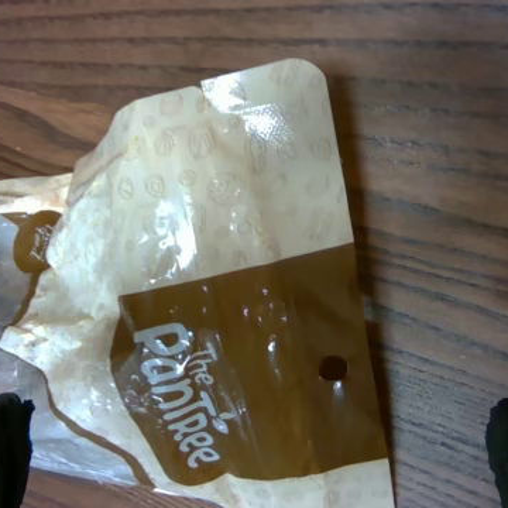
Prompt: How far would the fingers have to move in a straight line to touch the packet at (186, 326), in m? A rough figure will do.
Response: About 0.03 meters.

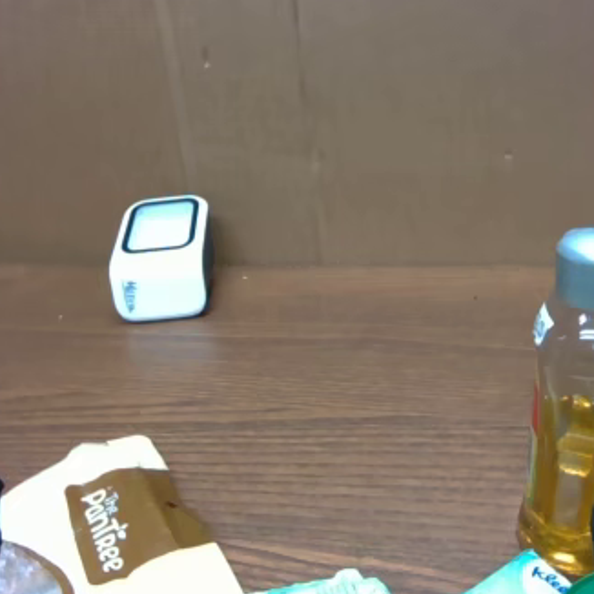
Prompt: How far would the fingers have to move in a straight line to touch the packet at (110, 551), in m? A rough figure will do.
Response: About 0.25 meters.

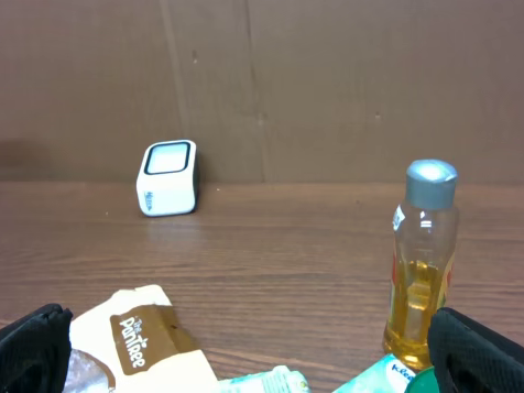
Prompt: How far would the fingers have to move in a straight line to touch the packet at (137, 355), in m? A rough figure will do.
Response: About 0.25 meters.

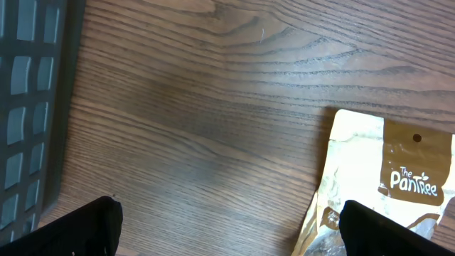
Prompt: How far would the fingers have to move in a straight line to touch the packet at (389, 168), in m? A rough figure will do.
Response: About 0.17 meters.

